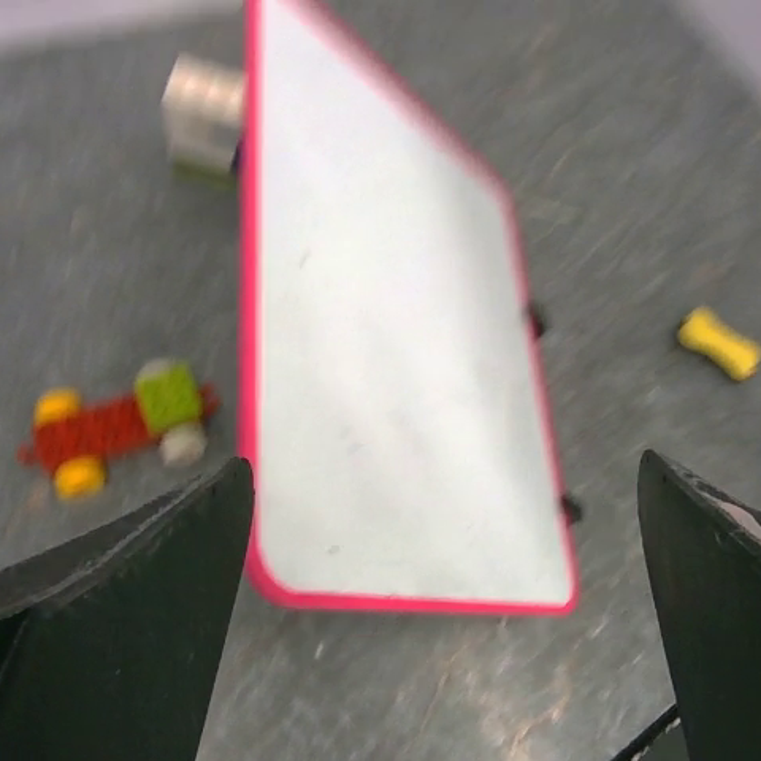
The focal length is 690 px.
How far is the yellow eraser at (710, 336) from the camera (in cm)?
60.0
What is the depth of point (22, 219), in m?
0.494
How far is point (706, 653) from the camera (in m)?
0.107
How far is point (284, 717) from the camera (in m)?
0.408
